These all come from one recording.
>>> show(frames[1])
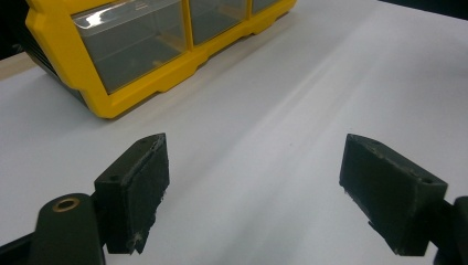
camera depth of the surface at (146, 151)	0.079 meters
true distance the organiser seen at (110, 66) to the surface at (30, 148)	0.113 meters
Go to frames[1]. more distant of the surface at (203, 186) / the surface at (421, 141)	the surface at (421, 141)
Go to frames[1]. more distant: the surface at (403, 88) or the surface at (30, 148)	the surface at (403, 88)
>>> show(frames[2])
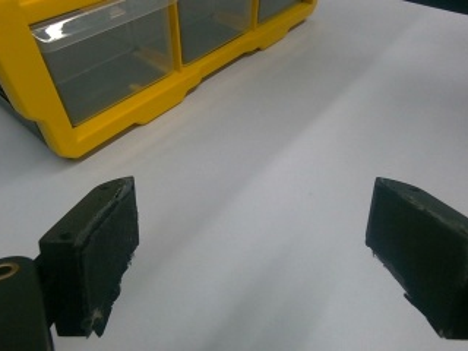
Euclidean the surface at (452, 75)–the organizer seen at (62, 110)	0.416 meters
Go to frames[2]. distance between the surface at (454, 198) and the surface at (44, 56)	0.314 meters
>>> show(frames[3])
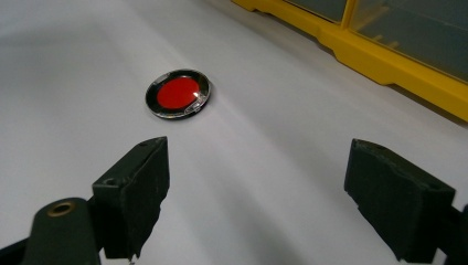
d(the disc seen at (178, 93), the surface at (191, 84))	0.016 meters
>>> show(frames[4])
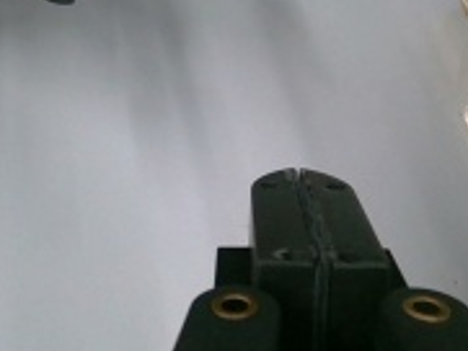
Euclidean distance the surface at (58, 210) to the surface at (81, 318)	0.065 meters
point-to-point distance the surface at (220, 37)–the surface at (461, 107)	0.151 meters
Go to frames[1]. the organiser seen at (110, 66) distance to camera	0.228 meters
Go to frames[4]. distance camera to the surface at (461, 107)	0.307 meters
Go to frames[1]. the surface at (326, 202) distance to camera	0.208 meters
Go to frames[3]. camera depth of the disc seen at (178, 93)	0.229 meters
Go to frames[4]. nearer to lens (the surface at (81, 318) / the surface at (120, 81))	the surface at (81, 318)
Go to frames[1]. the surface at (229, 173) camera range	0.223 meters
